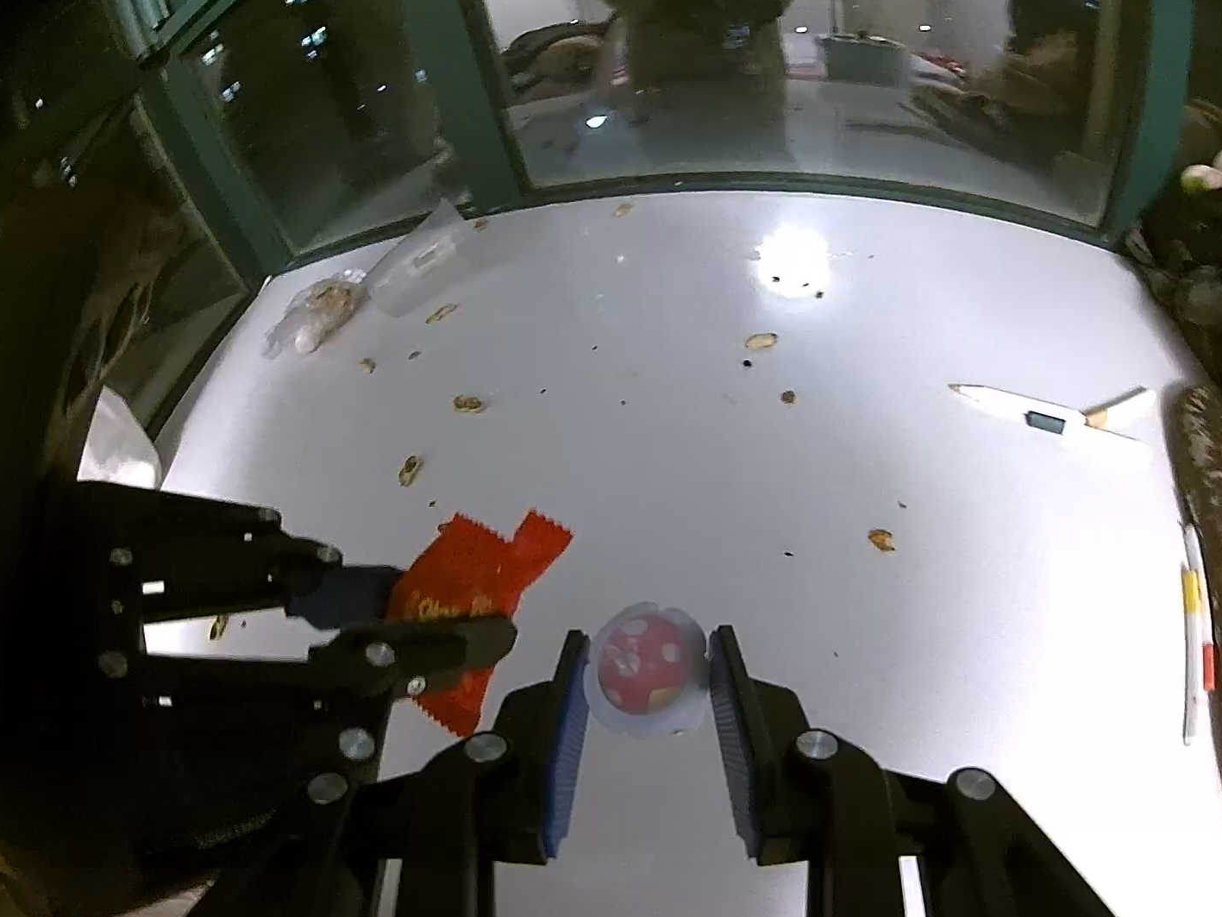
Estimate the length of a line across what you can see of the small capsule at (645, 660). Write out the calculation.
Actual size: about 3.1 cm
Edge pixels: (643, 602), (648, 734)
Apparent size = sqrt((648 - 643)^2 + (734 - 602)^2) = 132 px
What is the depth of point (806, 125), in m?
0.462
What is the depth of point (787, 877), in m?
0.202
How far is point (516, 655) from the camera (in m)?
0.286
